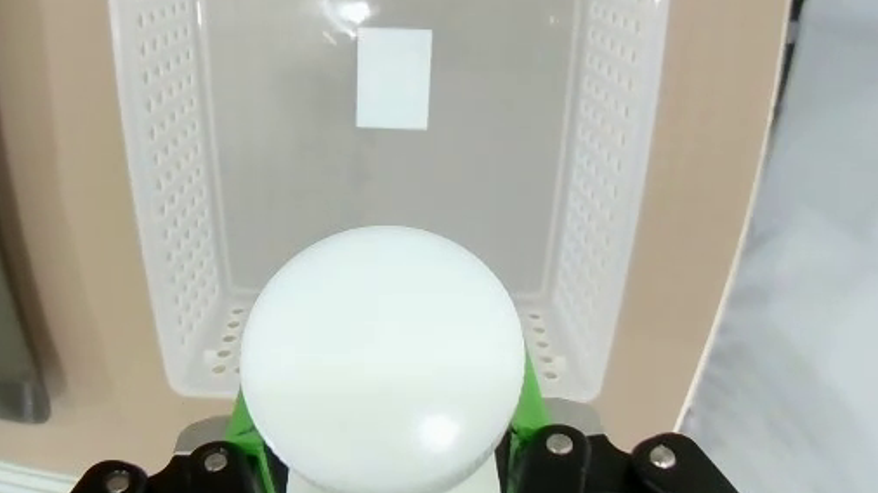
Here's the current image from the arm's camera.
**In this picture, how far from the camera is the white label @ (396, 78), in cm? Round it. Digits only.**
30

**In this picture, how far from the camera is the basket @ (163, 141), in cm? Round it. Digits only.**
26

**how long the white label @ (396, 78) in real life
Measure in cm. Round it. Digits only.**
5

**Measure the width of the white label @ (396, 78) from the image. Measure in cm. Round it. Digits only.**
4

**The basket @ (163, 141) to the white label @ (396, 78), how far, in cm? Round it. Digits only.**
11

